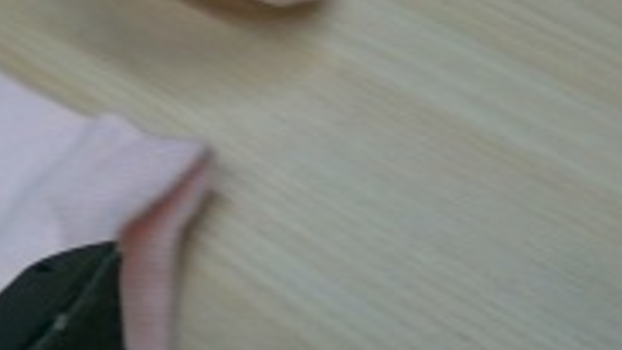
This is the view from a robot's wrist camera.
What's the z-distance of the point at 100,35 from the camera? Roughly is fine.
18 centimetres.
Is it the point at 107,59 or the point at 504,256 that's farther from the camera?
The point at 107,59.
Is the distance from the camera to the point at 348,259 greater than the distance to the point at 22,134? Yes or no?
No.
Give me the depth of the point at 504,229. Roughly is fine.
14 centimetres.
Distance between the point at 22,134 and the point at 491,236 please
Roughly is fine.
10 centimetres.
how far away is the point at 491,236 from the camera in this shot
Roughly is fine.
14 centimetres.
